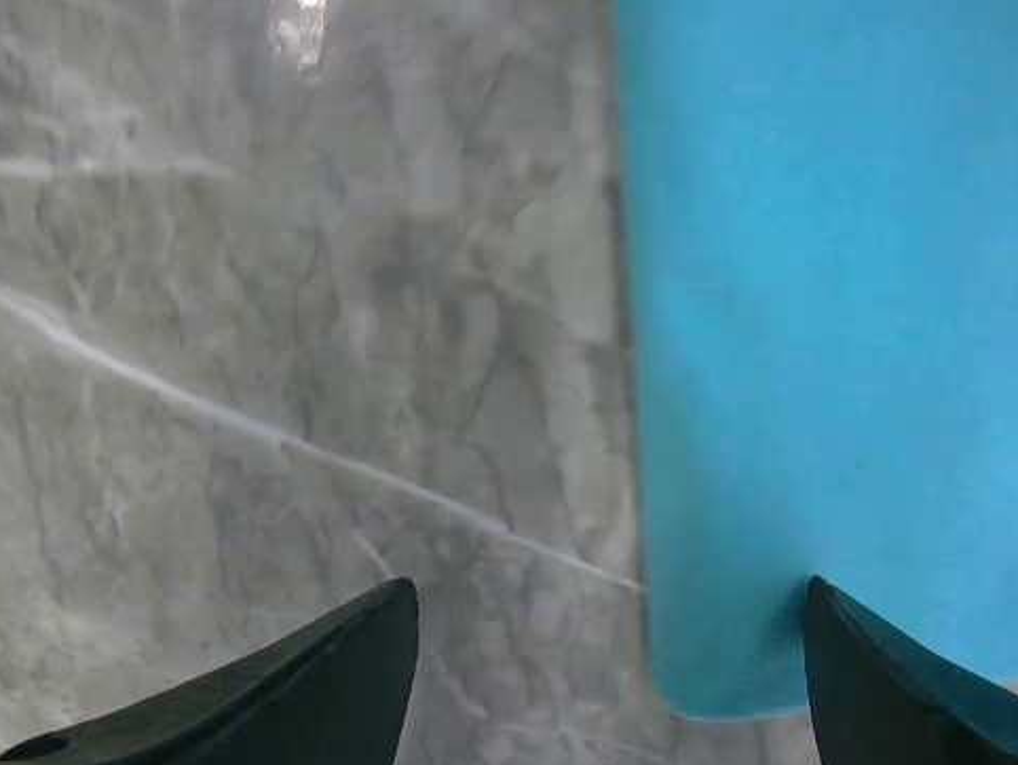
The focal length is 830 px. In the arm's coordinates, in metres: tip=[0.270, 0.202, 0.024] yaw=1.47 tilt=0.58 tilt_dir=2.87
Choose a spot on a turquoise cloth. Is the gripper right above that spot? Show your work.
Turquoise cloth: at (964, 244)
Where the gripper would land: (600, 573)
Offset right in the image ~ 0.063 m
Offset up in the image ~ 0.062 m
Image right, in the arm's axes = (cos(yaw), sin(yaw)) = (cos(1.47), sin(1.47)) = (0.101, 0.995)
Image up, in the arm's axes = (-sin(yaw), cos(yaw)) = (-0.995, 0.101)
Move = offset right * image right + offset up * image up = 0.063 * (0.101, 0.995) + 0.062 * (-0.995, 0.101) = (-0.055, 0.069) m
Goal = tip + move = (0.270, 0.202) + (-0.055, 0.069) = (0.215, 0.271) m
Distance to move = sqrt((-0.055)**2 + 0.069**2) = 0.088 m
Lined up (within 0.02 m)? 0.088 >= 0.02, so no
